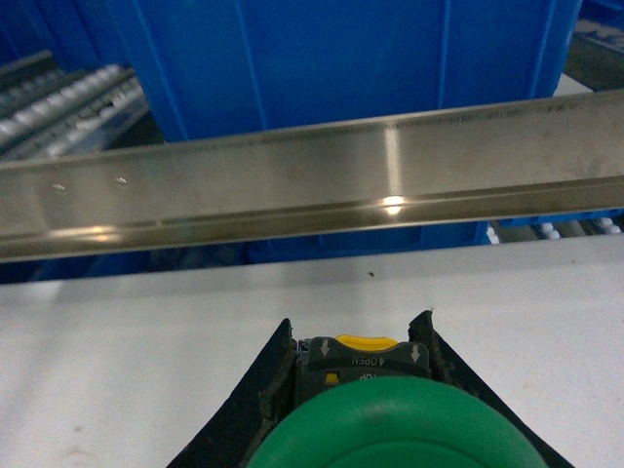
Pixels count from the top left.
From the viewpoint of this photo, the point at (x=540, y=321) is 36.0 cm away.
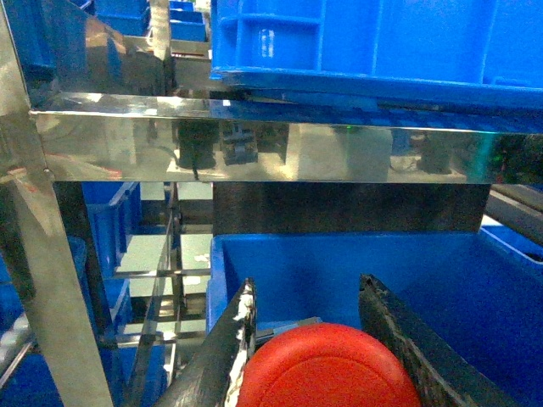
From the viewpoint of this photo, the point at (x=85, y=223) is 21.4 cm away.
